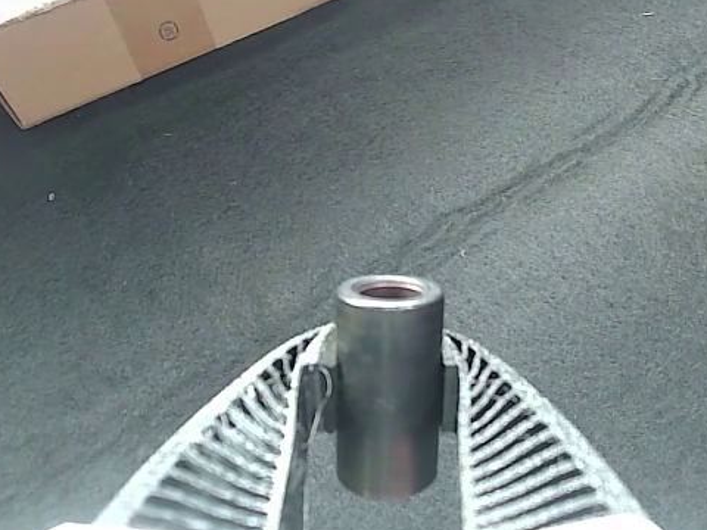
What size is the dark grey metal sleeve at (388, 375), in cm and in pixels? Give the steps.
True size ≈ 3.9 cm
Edge pixels: (388, 276), (388, 498)
Apparent size = 498 - 276 = 222 px
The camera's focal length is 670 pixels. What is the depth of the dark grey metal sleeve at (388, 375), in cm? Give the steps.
Depth = focal length · true size / apparent size = 670 · 3.9 / 222 = 11.8 cm
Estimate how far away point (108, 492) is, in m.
0.207
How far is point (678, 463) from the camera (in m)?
0.192
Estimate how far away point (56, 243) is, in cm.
27.8
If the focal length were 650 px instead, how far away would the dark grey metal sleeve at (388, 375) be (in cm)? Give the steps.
Depth = focal length · true size / apparent size = 650 · 3.9 / 222 = 11.4 cm
